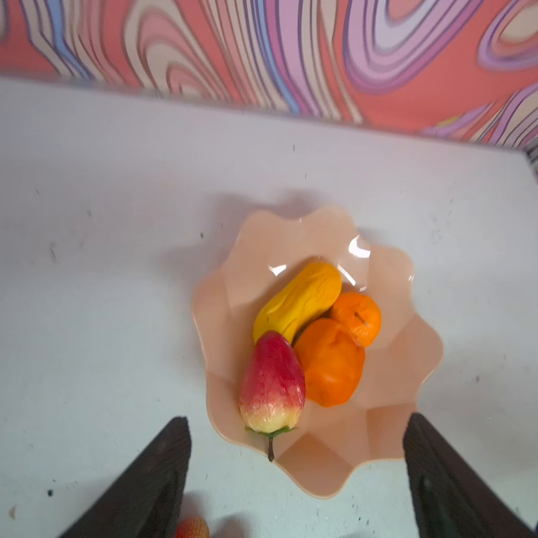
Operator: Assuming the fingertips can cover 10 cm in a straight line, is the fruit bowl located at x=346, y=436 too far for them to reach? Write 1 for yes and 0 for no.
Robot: 1
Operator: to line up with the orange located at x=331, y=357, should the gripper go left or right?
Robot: right
